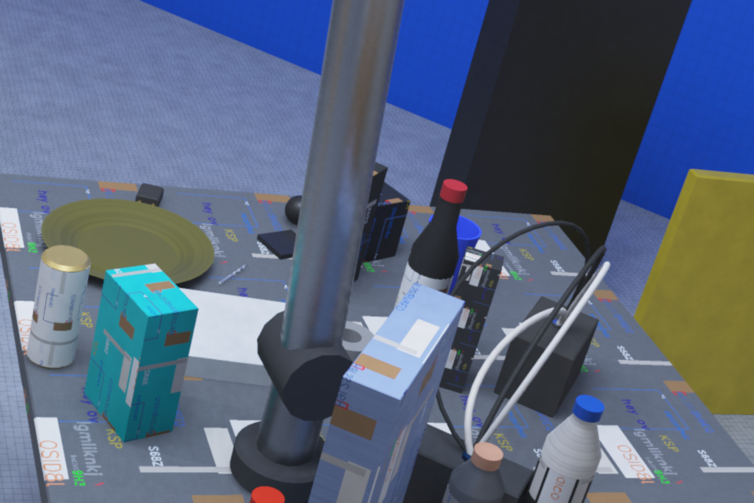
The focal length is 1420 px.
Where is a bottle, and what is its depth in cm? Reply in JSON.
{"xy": [569, 457], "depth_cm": 144.3}
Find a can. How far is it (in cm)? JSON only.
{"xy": [58, 306], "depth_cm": 154.6}
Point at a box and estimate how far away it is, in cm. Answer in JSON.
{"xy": [471, 316], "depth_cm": 170.2}
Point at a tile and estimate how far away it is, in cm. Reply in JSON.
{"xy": [279, 243], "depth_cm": 196.5}
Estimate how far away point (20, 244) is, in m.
1.810
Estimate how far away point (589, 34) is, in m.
2.916
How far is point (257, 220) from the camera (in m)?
2.026
